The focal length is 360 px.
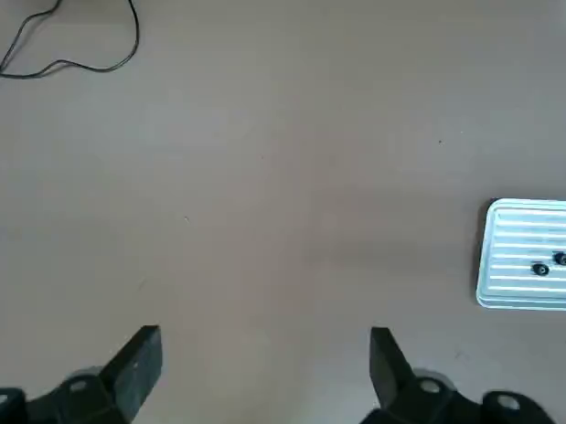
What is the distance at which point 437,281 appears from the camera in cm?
63.1

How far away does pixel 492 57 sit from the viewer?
57.4cm

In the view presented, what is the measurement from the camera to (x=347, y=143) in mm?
596

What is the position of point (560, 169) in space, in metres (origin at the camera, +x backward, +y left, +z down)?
(-0.601, -0.477, -0.073)

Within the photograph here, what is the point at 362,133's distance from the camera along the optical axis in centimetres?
59.4

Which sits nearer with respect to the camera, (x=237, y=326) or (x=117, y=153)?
(x=117, y=153)

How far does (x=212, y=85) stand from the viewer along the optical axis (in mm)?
583

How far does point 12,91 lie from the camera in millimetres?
585

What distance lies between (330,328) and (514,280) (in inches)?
13.38

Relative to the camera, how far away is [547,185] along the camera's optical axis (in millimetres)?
605

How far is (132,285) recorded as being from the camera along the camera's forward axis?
634mm

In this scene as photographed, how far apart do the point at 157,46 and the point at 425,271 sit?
0.59 m

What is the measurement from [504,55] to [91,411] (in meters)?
0.71

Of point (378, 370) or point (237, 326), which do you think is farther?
point (237, 326)

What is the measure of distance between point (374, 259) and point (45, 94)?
0.62 m

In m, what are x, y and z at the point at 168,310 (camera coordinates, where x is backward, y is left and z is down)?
(-0.641, 0.207, 0.178)

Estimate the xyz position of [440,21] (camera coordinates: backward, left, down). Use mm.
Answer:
(-567, -253, -307)

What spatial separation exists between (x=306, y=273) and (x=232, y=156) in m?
0.24

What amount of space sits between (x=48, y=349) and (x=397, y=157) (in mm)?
719

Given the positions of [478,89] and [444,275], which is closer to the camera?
[478,89]

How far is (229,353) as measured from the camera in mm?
653
